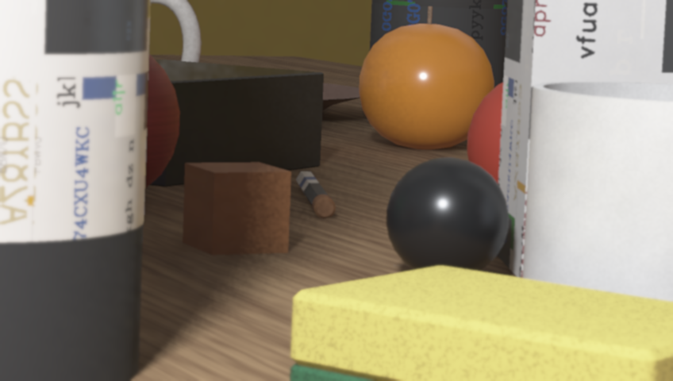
1. Find the depth of the ball @ (x=447, y=215).
Approximately 27.1 in.
2. In the actual world, the ball @ (x=447, y=215) is how far from the pencil @ (x=316, y=195)?
Roughly 7.3 in.
3. Estimate the distance between the camera and the pencil @ (x=316, y=195).
It's roughly 34.2 in from the lens.
4. Distance from camera: which is greater, the block @ (x=236, y=208) or the surface at (x=471, y=78)?
The surface at (x=471, y=78), I'd say.
5. Identify the one closer to the camera: the surface at (x=611, y=25) or the surface at (x=666, y=138).
The surface at (x=666, y=138) is nearer.
6. From this vantage point, how far off is the surface at (x=360, y=25)?
Maybe 204.1 in.
7. Identify the one closer to the camera: the surface at (x=310, y=109) or the surface at (x=21, y=344).
The surface at (x=21, y=344), I think.
8. What's the distance from my viewpoint to the surface at (x=524, y=367)?
The surface at (x=524, y=367) sits about 19.1 in away.
